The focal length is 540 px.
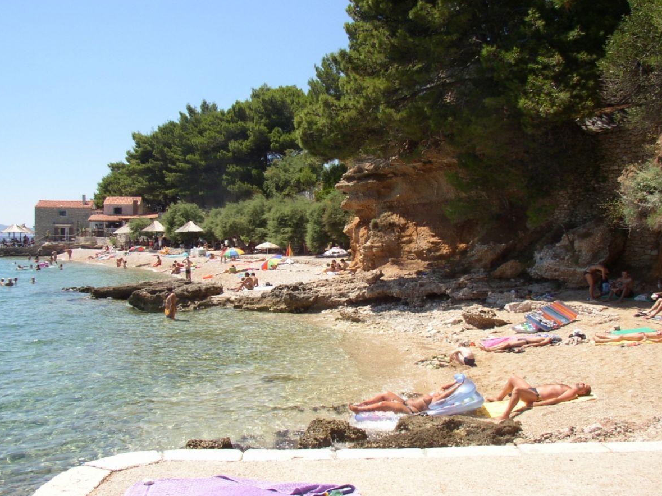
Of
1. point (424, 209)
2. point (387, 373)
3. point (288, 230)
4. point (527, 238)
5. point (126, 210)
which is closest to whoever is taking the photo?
point (387, 373)

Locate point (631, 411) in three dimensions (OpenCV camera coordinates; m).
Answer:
(3.65, 1.99, 6.66)

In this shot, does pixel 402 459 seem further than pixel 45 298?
No

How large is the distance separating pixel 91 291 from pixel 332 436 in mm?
21909

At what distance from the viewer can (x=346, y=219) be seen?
1263 inches

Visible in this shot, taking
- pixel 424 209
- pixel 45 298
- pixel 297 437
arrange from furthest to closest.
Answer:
1. pixel 45 298
2. pixel 424 209
3. pixel 297 437

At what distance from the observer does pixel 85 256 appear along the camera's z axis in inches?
2240

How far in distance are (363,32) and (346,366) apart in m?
11.7

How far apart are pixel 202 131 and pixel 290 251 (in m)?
28.5

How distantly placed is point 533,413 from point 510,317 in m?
6.47

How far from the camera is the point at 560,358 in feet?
32.0

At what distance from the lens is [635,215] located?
12.4 metres

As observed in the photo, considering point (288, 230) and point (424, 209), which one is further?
point (288, 230)

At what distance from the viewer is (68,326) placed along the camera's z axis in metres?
17.4

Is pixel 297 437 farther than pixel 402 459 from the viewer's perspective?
Yes

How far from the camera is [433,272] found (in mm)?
18501

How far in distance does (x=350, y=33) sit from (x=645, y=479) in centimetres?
1826

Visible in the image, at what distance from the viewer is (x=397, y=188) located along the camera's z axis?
21.3 meters

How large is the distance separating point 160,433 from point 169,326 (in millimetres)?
9445

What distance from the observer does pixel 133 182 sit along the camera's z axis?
66.6 m

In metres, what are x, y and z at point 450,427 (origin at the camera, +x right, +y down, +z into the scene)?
(1.40, 2.12, 6.40)

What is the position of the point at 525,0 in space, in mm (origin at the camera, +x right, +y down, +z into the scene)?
(5747, -7337, 16140)

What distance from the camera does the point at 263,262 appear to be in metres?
32.5
